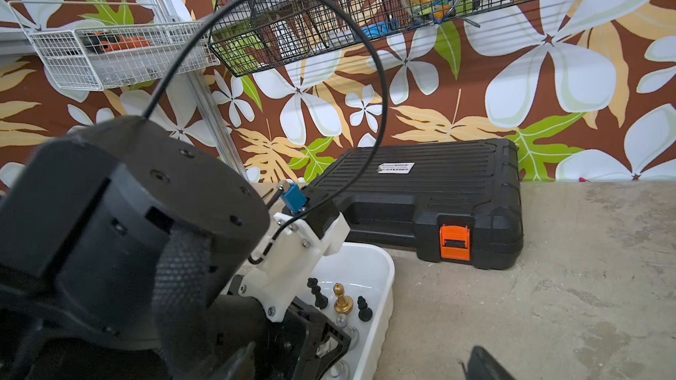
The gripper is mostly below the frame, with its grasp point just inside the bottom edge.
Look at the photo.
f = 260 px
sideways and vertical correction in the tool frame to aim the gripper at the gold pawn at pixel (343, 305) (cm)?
2.1cm left; 15.9cm down

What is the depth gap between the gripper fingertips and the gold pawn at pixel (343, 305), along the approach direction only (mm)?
186mm

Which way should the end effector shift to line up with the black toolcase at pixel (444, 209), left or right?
right

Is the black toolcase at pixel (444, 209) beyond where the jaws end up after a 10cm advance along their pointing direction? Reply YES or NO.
YES

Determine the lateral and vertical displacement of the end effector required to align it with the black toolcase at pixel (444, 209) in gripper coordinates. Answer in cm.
11.0cm right; 6.2cm down

